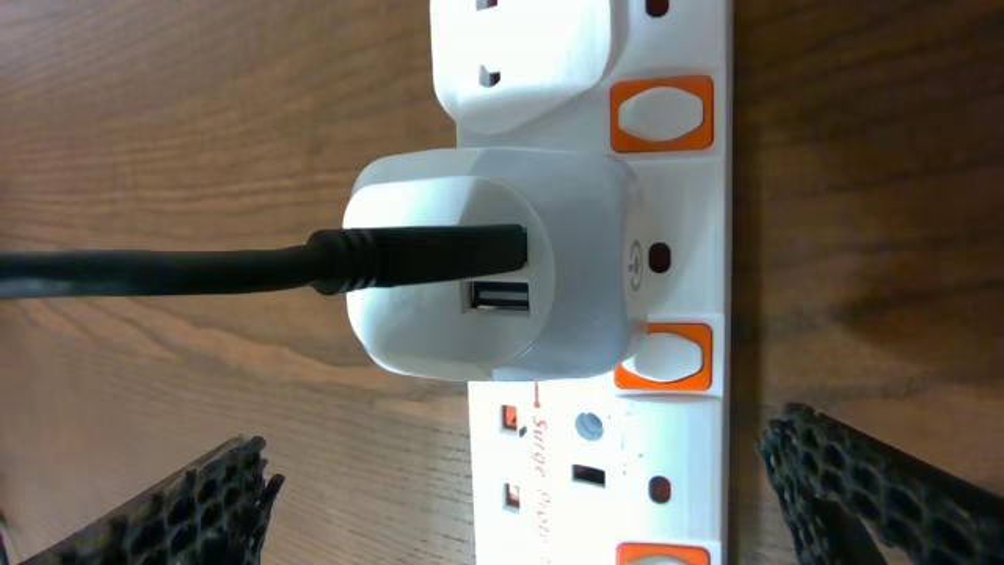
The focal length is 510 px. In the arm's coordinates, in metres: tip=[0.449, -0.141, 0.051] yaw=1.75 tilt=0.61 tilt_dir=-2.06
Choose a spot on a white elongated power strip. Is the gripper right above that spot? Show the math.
White elongated power strip: at (573, 76)
Spot straight below the gripper: (567, 411)
Error right in the image ≈ 0.003 m
Error up in the image ≈ 0.079 m
Image right, in the arm's axes = (cos(yaw), sin(yaw)) = (cos(1.75), sin(1.75)) = (-0.178, 0.984)
Image up, in the arm's axes = (-sin(yaw), cos(yaw)) = (-0.984, -0.178)
Move = error right × image right + error up × image up = 0.003 × (-0.178, 0.984) + 0.079 × (-0.984, -0.178) = (-0.078, -0.011) m
New position = tip + move = (0.449, -0.141) + (-0.078, -0.011) = (0.371, -0.152) m
Length of the move = √((-0.078)² + (-0.011)²) = 0.079 m
Lined up (within 0.02 m)? 0.079 ≥ 0.02, so no
